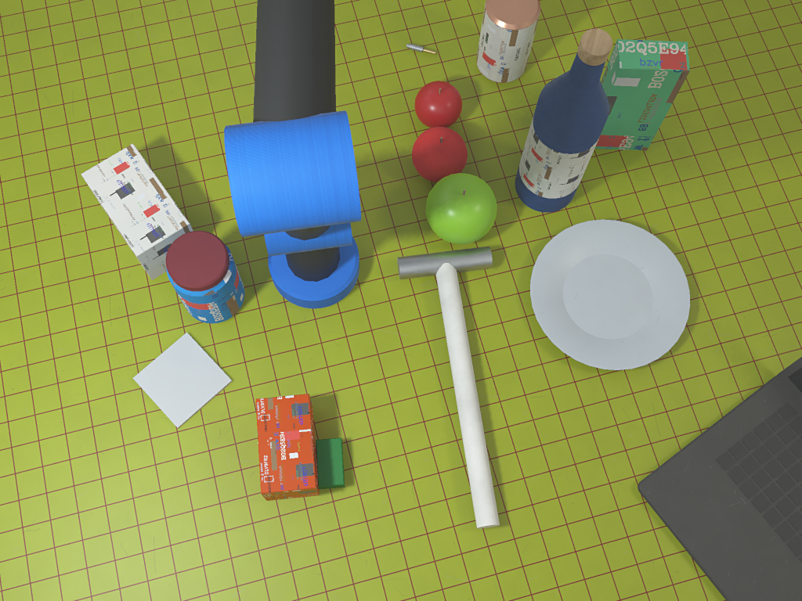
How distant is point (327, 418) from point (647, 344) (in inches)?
14.91

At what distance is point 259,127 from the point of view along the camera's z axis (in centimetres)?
67.4

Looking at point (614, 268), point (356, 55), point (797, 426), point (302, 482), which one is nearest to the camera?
point (302, 482)

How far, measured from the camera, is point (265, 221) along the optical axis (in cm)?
67.6

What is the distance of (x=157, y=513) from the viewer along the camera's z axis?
1.046 meters

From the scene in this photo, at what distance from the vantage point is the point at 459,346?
1.091 m

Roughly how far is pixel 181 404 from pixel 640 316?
542 millimetres

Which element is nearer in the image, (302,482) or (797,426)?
(302,482)

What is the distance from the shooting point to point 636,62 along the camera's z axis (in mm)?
1042

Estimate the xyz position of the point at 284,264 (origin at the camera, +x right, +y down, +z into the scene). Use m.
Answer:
(-0.135, -0.041, 1.110)

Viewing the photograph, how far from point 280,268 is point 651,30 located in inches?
23.32

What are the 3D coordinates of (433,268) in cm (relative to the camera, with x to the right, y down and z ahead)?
(3.8, -3.8, 112.5)

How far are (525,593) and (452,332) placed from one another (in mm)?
296

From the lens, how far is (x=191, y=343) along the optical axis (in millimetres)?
1106

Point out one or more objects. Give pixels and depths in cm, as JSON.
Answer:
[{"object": "block", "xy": [330, 463], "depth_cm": 104.7}, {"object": "box", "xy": [138, 206], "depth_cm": 108.5}]

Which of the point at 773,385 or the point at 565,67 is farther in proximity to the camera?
the point at 565,67

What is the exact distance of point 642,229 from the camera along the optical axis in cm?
115.5

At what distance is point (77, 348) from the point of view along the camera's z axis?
110.7 cm
